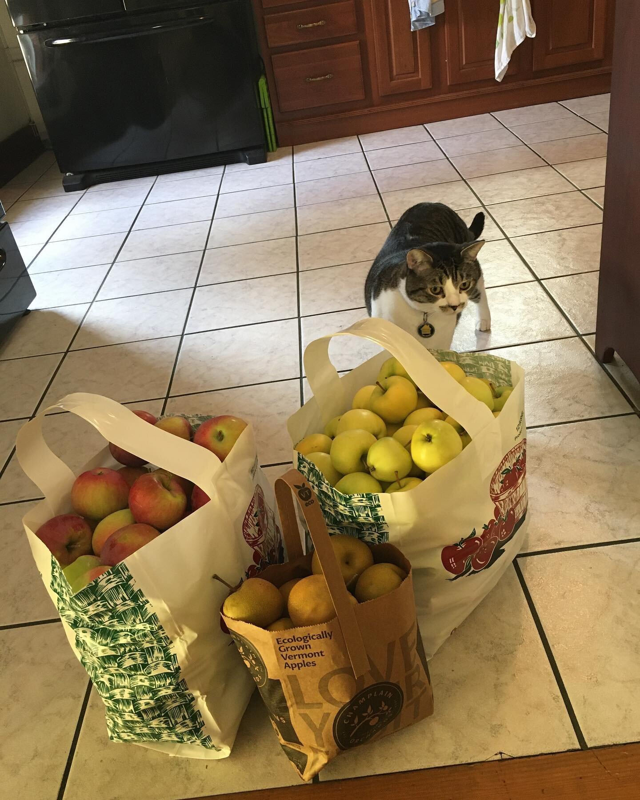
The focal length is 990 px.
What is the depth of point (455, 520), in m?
1.196
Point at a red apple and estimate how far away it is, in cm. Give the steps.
Pixel: (126, 542)
Edge pixels: (101, 558), (152, 527)
Size in the image = √((152 - 101)² + (558 - 527)²) = 60 px
True size ≈ 6.9 cm
Depth = focal length × true size / size in the image = 990 × 6.9 / 60 = 113.8 cm
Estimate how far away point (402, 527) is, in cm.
117.3
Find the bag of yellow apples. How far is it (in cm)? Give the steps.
Pixel: (419, 462)
Edge pixels: (354, 326), (482, 597)
Size in the image = √((482 - 354)² + (597 - 326)²) = 300 px
True size ≈ 37.6 cm
Depth = focal length × true size / size in the image = 990 × 37.6 / 300 = 124.1 cm
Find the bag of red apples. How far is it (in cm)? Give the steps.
Pixel: (154, 566)
Edge pixels: (128, 410), (182, 755)
Size in the image = √((182 - 128)² + (755 - 410)²) = 349 px
True size ≈ 41.3 cm
Depth = focal length × true size / size in the image = 990 × 41.3 / 349 = 117.2 cm
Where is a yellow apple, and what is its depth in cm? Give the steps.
Pixel: (346, 557)
Edge pixels: (311, 562), (372, 554)
Size in the image = √((372 - 311)² + (562 - 554)²) = 62 px
True size ≈ 7.3 cm
Depth = focal length × true size / size in the image = 990 × 7.3 / 62 = 116.6 cm
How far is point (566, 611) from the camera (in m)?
1.320
